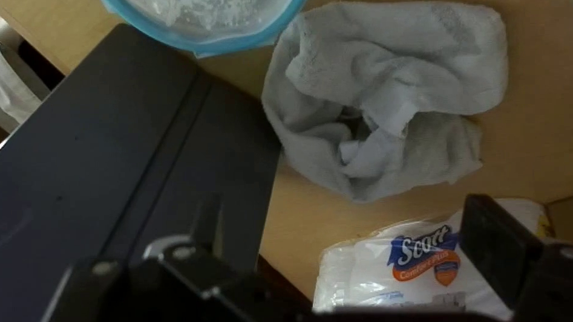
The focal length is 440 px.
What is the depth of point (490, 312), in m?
0.400
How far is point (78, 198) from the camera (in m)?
0.300
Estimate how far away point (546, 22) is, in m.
0.330
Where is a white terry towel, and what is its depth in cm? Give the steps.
Pixel: (387, 67)
Edge pixels: (263, 103), (500, 100)
Span in the image = √((500 − 263)² + (103 − 100)²) = 237 px
Actual span ≈ 19.1 cm
Depth = focal length × actual span / span in the image = 440 × 19.1 / 237 = 35.5 cm
